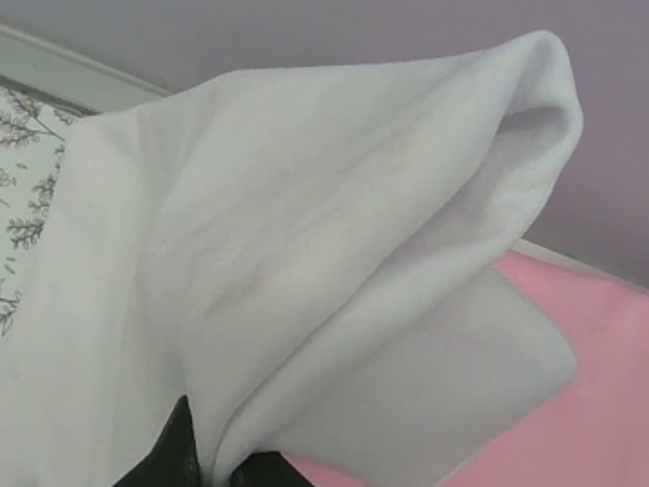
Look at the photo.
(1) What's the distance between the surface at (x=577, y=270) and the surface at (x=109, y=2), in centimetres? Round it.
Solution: 23 centimetres
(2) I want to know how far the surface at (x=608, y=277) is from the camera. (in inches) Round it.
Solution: 13 inches
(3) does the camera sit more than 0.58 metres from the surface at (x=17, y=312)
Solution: no
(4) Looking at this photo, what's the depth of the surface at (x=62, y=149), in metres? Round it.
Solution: 0.32 metres
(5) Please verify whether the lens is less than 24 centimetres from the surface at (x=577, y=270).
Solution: no
